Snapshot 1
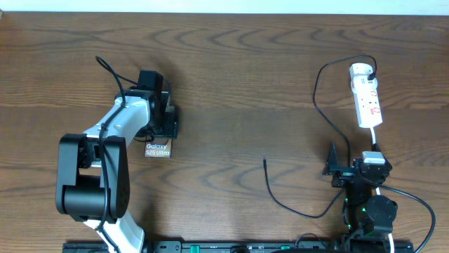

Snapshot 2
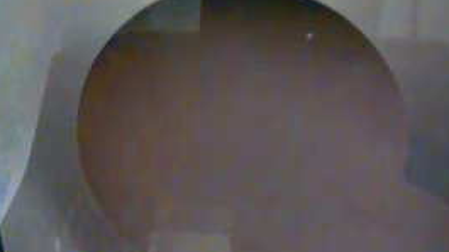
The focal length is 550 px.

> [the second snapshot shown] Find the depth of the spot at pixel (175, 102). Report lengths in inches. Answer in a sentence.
That's 3.1 inches.
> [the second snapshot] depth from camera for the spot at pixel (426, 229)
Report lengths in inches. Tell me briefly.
Somewhere near 3.3 inches.
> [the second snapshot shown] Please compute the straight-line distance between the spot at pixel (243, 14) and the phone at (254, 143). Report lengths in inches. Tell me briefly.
Roughly 0.7 inches in a straight line.
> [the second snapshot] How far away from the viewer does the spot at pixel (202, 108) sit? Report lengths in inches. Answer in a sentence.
The spot at pixel (202, 108) sits about 3.1 inches away.
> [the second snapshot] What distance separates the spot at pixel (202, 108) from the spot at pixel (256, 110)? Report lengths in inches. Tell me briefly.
Roughly 0.3 inches.
